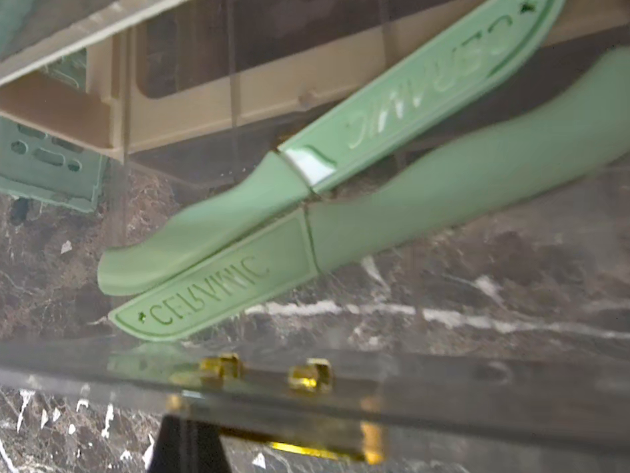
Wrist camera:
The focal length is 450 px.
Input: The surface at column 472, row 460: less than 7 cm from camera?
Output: nope
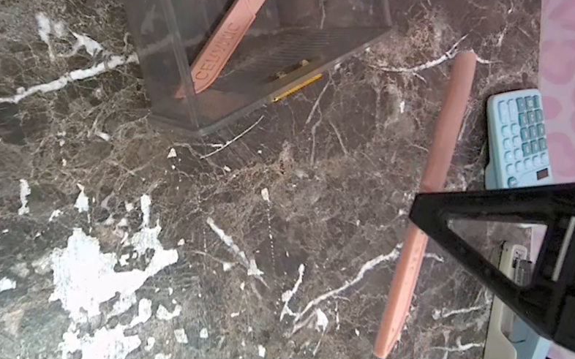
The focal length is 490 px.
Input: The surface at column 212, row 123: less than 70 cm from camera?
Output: yep
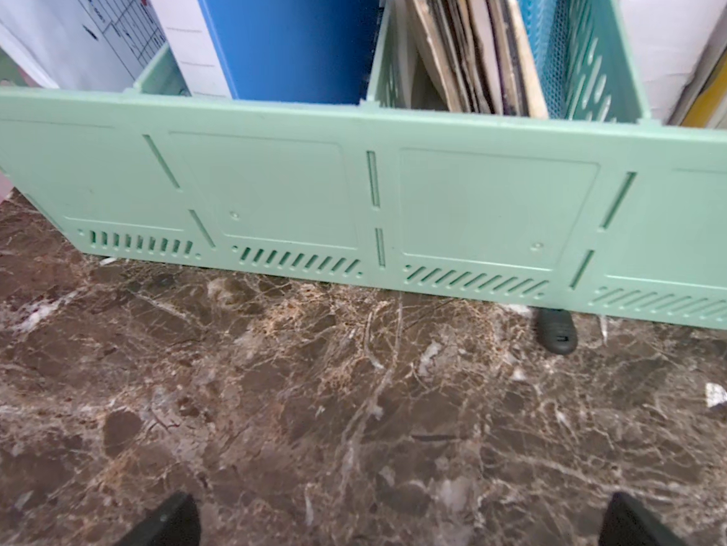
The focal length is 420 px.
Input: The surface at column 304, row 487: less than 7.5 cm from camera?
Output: nope
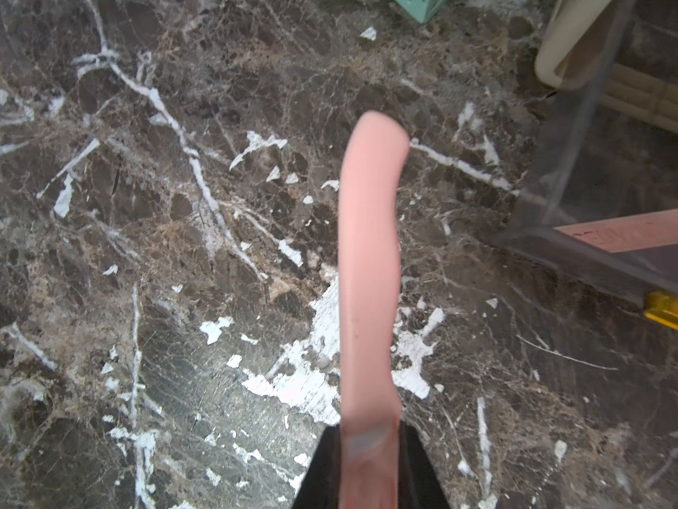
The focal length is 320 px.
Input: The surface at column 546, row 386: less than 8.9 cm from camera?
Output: nope
